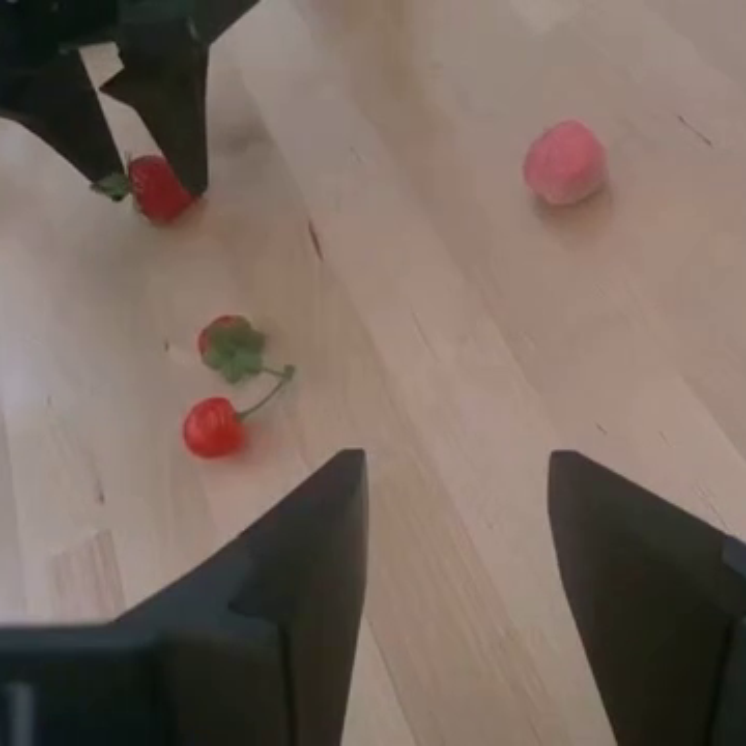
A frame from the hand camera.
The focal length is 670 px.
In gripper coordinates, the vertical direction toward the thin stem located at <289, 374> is down.
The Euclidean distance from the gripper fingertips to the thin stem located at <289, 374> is 7.9 inches.
